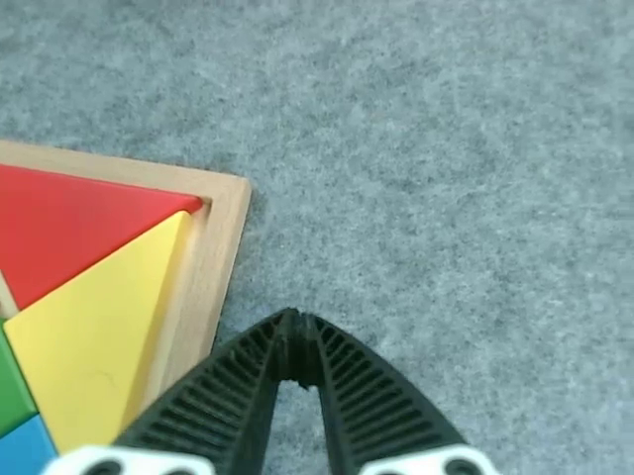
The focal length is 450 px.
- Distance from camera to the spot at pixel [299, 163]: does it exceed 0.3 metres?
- No.
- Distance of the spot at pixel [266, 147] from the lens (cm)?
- Roughly 16.4 centimetres.
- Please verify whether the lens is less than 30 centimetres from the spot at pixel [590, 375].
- Yes.
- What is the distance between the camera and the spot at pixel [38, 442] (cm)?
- Roughly 13.3 centimetres.
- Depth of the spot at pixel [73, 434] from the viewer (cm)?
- Roughly 13.3 centimetres.
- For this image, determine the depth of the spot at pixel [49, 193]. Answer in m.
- Roughly 0.156 metres.
